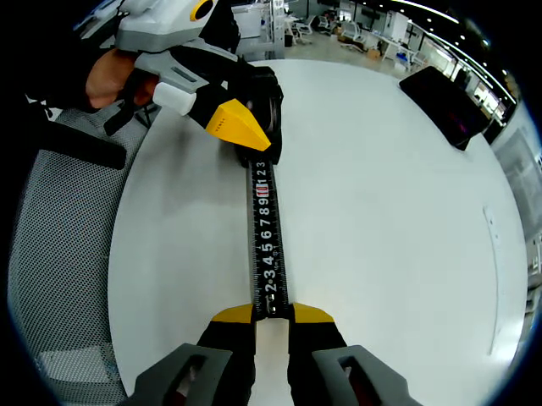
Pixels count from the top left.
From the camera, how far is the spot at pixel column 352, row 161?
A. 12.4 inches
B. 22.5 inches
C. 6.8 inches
C.

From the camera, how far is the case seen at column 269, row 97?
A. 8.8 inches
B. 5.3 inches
B.

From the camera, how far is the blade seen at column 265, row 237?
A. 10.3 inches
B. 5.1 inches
B.

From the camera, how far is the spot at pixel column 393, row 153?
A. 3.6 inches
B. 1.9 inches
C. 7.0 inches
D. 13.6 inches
C.

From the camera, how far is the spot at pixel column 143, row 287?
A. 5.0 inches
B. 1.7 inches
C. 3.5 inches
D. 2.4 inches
A.

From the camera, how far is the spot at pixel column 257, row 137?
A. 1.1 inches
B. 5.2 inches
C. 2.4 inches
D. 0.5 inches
B.

